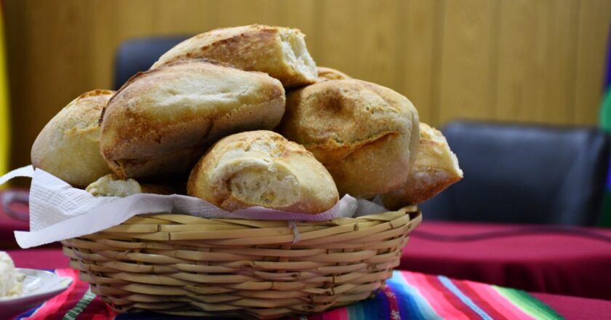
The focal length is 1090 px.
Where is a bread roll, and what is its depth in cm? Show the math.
Location: (184, 116)
Edge pixels: (101, 145), (278, 82)
Apparent size = sqrt((278 - 101)**2 + (145 - 82)**2) = 188 px
Physical size ~ 12.9 cm
Depth = focal length * physical size / apparent size = 1090 * 12.9 / 188 = 74.8 cm
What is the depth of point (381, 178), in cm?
78.7
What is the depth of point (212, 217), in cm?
73.9
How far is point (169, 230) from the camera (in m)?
0.728
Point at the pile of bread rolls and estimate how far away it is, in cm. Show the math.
Location: (246, 129)
Edge pixels: (49, 124), (444, 141)
Apparent size = sqrt((444 - 49)**2 + (141 - 124)**2) = 395 px
Physical size ~ 28.4 cm
Depth = focal length * physical size / apparent size = 1090 * 28.4 / 395 = 78.4 cm
